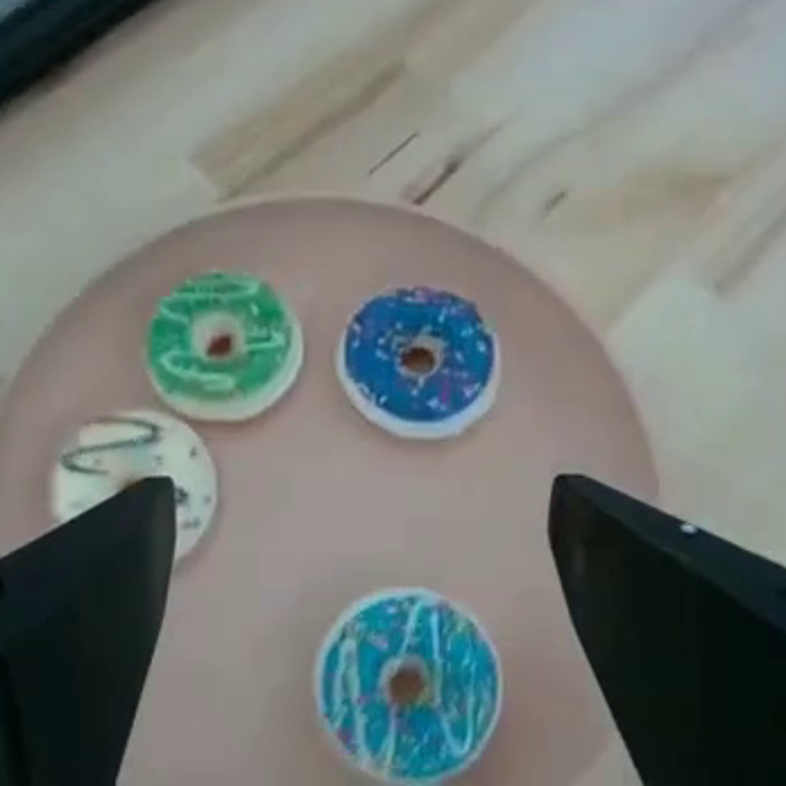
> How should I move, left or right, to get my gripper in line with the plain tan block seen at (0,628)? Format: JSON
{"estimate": null}
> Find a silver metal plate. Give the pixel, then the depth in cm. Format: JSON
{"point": null, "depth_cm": null}
